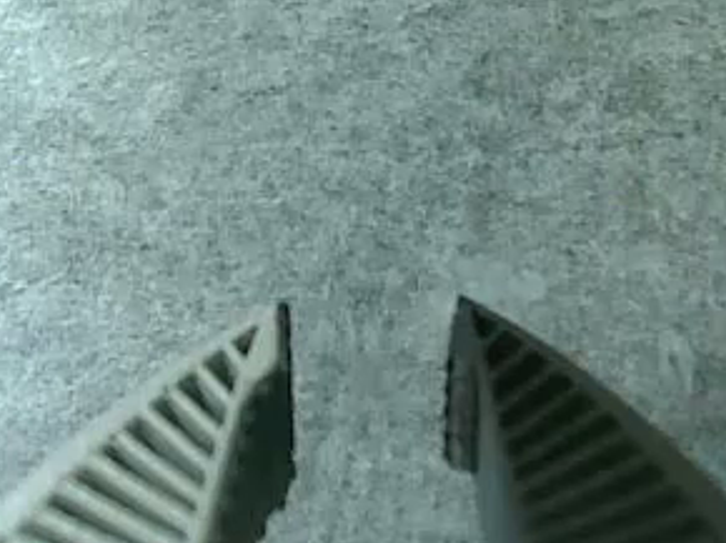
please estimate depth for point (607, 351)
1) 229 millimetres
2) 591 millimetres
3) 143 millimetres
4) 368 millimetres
1
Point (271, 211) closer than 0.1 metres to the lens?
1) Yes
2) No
2
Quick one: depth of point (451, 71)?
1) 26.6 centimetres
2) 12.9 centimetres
1
